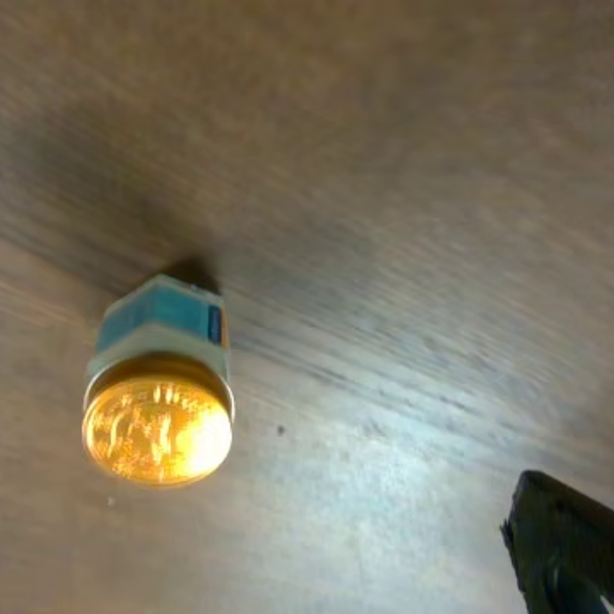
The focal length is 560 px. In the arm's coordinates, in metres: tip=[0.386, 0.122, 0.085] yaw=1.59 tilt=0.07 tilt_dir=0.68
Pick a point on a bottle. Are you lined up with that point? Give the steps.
Bottle: at (161, 401)
Spot straight below the gripper: (232, 265)
Gap right in the picture ≈ -0.019 m
Gap up in the picture ≈ -0.016 m
Picture right, in the arm's axes = (cos(yaw), sin(yaw)) = (cos(1.59), sin(1.59)) = (-0.019, 1.000)
Picture up, in the arm's axes = (-sin(yaw), cos(yaw)) = (-1.000, -0.019)
Move = gap right · picture right + gap up · picture up = -0.019 · (-0.019, 1.000) + (-0.016) · (-1.000, -0.019) = (0.016, -0.019) m
New position = tip + move = (0.386, 0.122) + (0.016, -0.019) = (0.402, 0.103) m
Length of the move = √(0.016² + (-0.019)²) = 0.025 m
Lined up (within 0.02 m)? 0.025 ≥ 0.02, so no
